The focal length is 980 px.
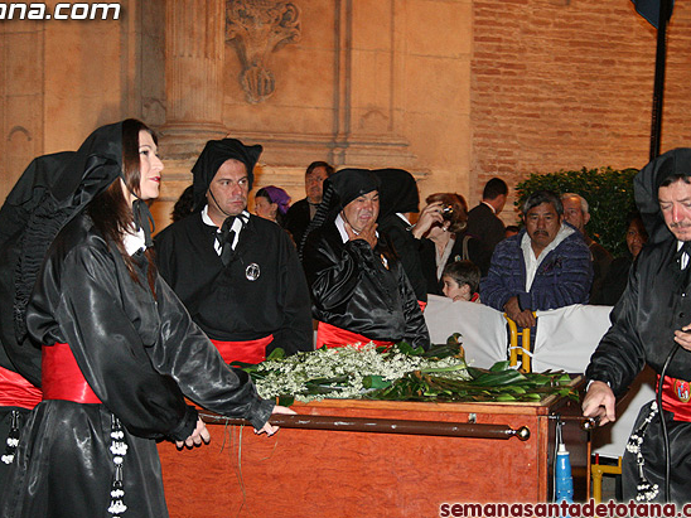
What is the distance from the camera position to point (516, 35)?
13099 mm

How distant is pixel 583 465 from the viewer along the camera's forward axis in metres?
4.26

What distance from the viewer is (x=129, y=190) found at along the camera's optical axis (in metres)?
3.53

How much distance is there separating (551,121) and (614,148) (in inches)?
40.0

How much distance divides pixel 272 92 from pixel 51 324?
316 inches

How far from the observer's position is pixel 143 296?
350 centimetres

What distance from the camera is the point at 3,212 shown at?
4.47 meters

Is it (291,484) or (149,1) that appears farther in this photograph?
(149,1)

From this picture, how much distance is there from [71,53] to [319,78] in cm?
283

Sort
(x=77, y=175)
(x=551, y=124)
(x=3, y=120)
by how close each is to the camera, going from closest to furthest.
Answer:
(x=77, y=175) < (x=3, y=120) < (x=551, y=124)

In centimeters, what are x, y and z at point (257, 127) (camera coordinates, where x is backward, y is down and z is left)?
(-1112, -149, 99)

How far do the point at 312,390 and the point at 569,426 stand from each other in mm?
1081

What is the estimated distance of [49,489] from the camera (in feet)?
11.0

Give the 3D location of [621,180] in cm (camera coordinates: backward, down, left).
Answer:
(-886, -70, -248)

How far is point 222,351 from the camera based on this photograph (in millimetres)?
4991

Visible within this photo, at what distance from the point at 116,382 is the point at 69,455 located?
0.31 meters

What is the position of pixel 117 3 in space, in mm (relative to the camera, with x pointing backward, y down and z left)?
(-10026, -2618, 2328)

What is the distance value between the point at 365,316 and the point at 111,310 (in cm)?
221

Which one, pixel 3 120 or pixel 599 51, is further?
pixel 599 51

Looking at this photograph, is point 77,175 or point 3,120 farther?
point 3,120

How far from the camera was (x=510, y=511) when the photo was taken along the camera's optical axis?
381 centimetres

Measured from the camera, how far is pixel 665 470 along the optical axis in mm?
3885

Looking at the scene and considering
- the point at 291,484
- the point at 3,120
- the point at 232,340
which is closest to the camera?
the point at 291,484
